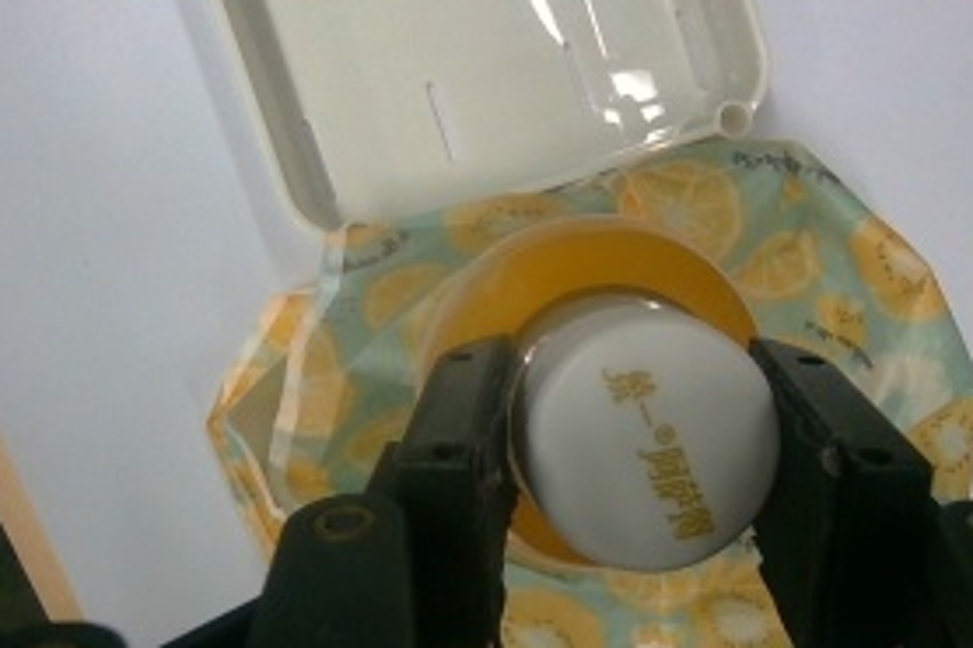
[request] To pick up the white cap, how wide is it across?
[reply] roughly 0.031 m
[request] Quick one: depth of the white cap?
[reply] The white cap sits about 0.091 m away.
